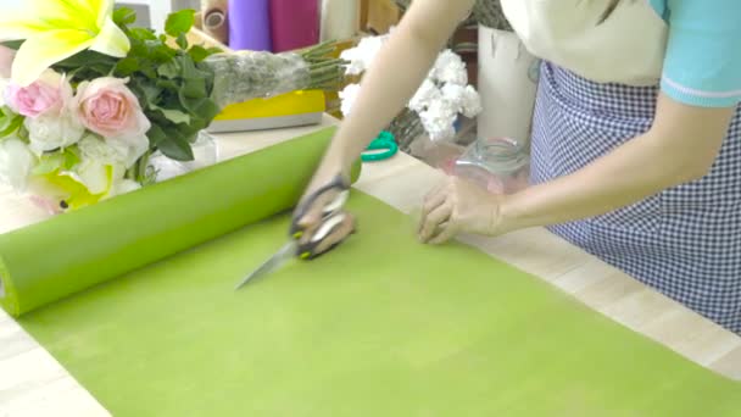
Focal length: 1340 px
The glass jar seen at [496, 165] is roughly 0.13m across.
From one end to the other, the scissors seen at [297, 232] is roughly 0.23m.
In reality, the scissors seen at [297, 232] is 0.07m wide.
